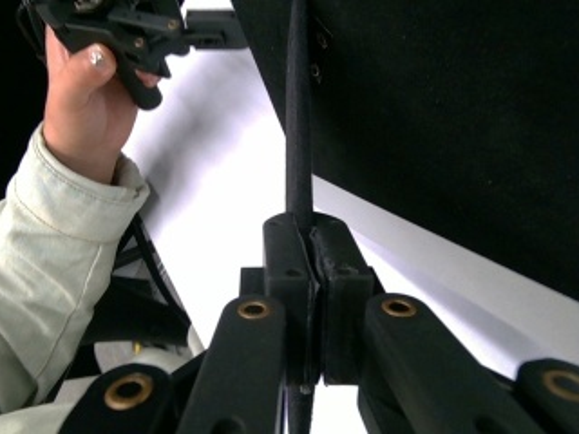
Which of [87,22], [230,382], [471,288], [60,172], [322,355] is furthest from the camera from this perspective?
[60,172]

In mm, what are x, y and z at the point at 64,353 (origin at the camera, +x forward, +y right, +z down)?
(430, -256, 155)

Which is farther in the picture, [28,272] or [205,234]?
[28,272]

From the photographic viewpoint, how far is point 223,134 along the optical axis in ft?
1.094

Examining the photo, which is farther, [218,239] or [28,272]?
[28,272]

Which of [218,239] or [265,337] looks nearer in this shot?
[265,337]

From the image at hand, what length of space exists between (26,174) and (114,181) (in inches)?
2.88

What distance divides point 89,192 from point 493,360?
306mm

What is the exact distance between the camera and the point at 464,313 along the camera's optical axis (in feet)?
0.596

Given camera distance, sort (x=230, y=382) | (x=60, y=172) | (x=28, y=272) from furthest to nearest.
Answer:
1. (x=28, y=272)
2. (x=60, y=172)
3. (x=230, y=382)

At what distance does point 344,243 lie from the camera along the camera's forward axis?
9.1 cm

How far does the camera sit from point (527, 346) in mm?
162

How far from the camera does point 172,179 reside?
1.230 ft

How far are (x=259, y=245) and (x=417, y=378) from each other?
22.7cm

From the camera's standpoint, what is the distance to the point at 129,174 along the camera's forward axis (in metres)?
0.366

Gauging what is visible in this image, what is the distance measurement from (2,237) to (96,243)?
0.085 metres

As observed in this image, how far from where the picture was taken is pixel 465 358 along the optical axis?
0.192ft

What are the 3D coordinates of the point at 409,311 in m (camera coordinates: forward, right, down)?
(0.070, 0.021, 0.017)

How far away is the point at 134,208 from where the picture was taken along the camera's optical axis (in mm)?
354

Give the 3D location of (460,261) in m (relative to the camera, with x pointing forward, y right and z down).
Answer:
(0.185, 0.078, 0.020)

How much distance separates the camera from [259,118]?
1.004 ft

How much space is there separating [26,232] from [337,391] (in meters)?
0.304

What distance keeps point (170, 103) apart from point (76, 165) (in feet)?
0.419
